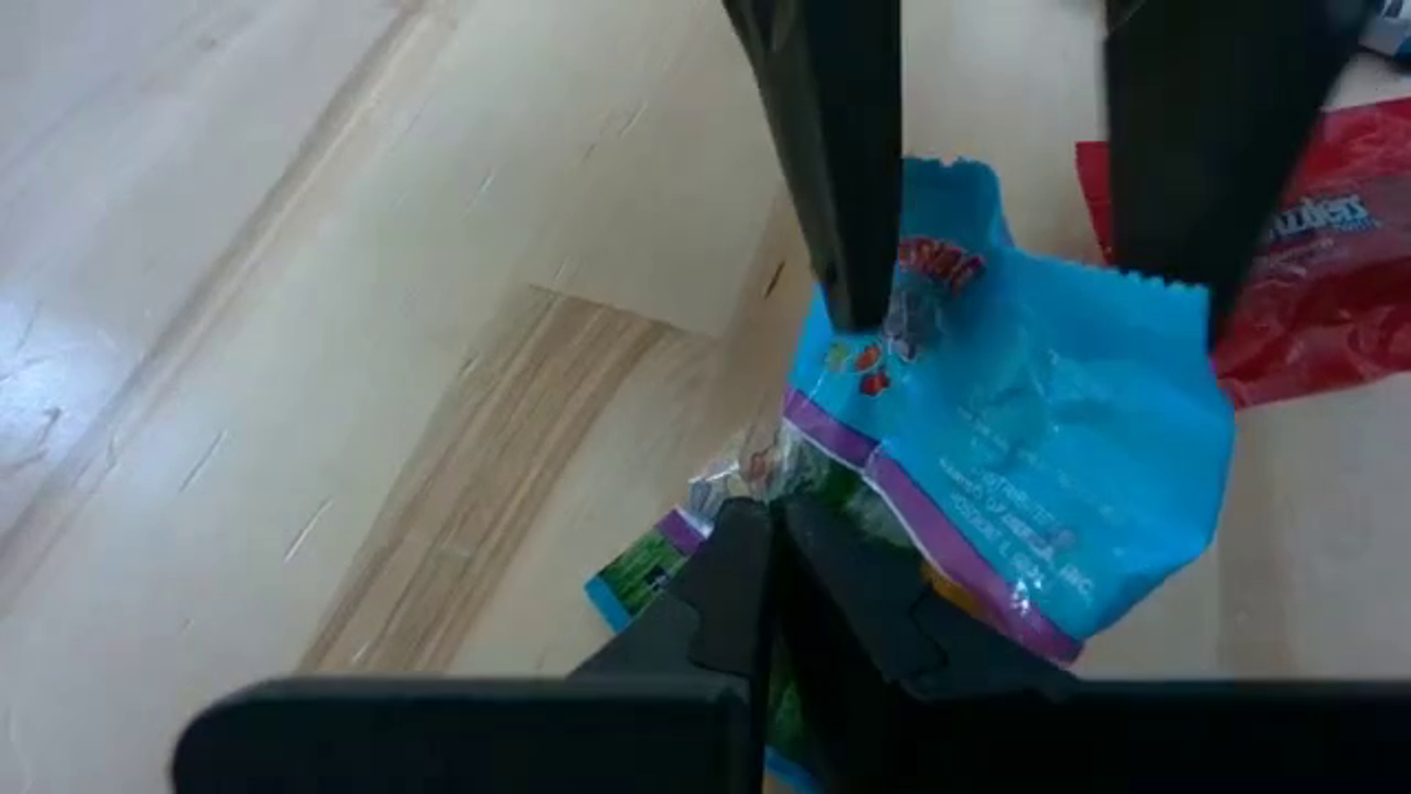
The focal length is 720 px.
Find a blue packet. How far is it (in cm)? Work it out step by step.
Pixel: (1026, 415)
Endpoints: (925, 554), (1109, 269)
Apparent size = sqrt((1109 - 925)^2 + (554 - 269)^2) = 339 px
True size ≈ 4.0 cm
Depth = focal length * true size / apparent size = 720 * 4.0 / 339 = 8.5 cm
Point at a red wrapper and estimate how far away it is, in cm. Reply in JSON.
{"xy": [1315, 338], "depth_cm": 12.2}
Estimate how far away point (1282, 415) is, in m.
0.119
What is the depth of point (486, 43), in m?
0.161
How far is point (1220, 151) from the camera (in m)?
0.082
